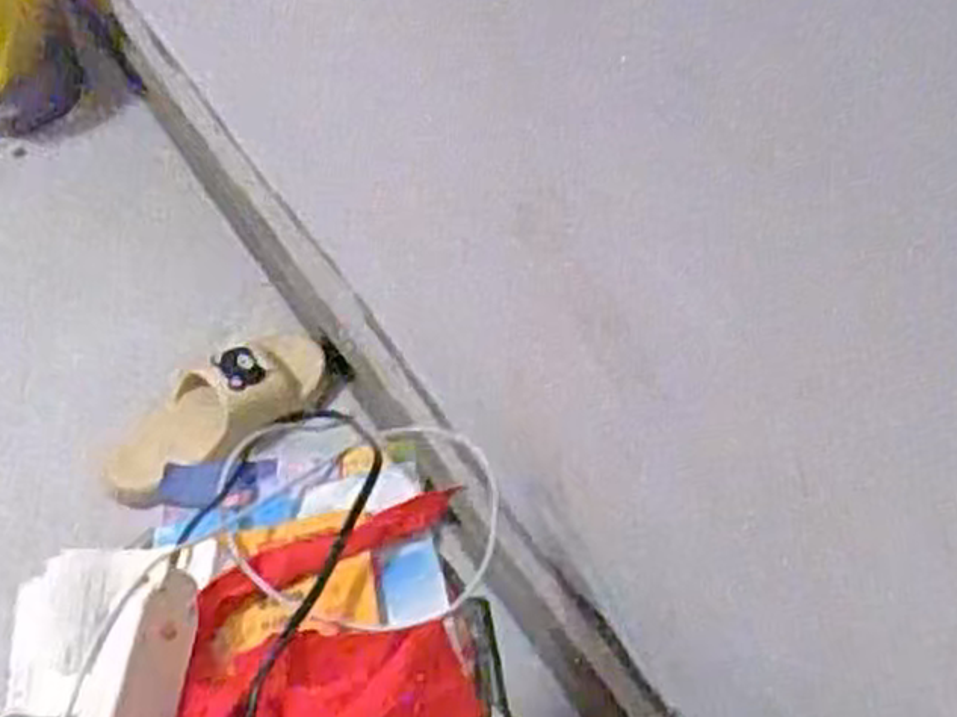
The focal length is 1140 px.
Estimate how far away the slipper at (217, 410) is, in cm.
135.6
